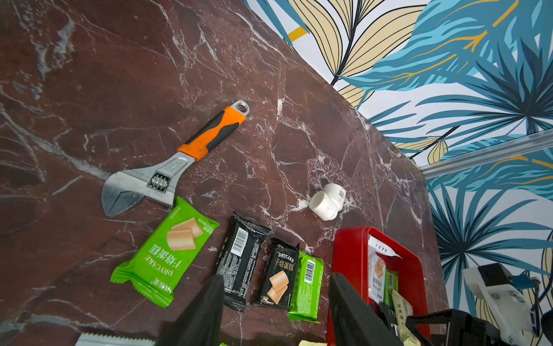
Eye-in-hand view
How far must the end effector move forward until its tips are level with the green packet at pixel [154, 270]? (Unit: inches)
The remaining forward travel before the fingers are even with the green packet at pixel [154, 270] is 2.1 inches.
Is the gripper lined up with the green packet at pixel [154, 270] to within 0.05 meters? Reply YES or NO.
NO
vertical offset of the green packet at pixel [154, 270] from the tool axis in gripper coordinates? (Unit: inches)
For the arm to point straight at the green packet at pixel [154, 270], its up/down shift in the gripper frame is 2.4 inches down.
